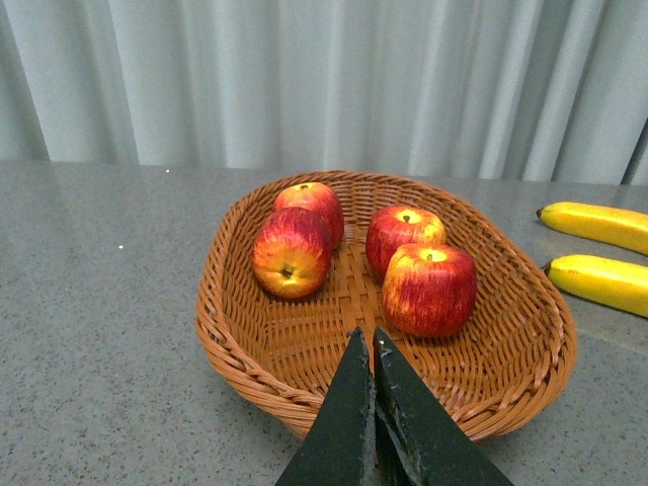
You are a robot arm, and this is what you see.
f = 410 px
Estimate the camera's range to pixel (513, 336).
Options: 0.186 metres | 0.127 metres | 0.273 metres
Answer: 0.273 metres
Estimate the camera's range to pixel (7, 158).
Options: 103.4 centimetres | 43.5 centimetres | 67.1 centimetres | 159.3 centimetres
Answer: 67.1 centimetres
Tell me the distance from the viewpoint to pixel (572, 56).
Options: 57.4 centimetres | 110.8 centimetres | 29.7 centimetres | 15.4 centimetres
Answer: 57.4 centimetres
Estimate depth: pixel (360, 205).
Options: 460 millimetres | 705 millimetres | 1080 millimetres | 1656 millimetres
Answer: 460 millimetres
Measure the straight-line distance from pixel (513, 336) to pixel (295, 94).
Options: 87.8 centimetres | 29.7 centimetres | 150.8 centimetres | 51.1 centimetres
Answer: 51.1 centimetres
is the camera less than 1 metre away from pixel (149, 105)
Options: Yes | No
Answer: Yes
